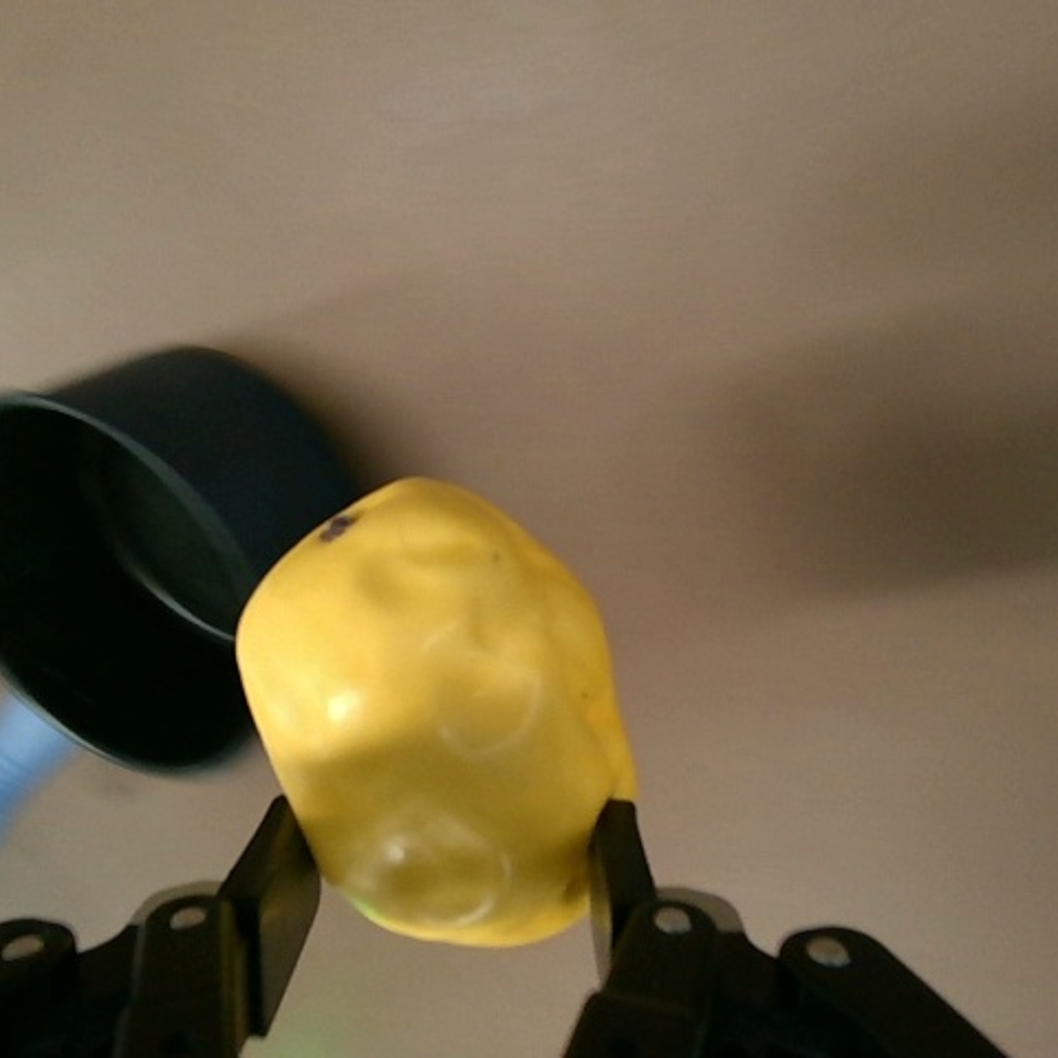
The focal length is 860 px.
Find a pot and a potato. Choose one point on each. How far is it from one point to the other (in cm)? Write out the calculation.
Pot: at (115, 552), depth ≈ 43.2 cm
Potato: at (435, 713), depth ≈ 13.3 cm
Difference across the image ≈ 19.1 cm
Depth difference = 43.2 - 13.3 = 29.9 cm
Total distance = sqrt(difference across the image^2 + depth difference^2) = sqrt(19.1^2 + 29.9^2) = 35.5 cm
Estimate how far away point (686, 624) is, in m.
0.34
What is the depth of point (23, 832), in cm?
62.2
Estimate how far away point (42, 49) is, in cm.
33.2
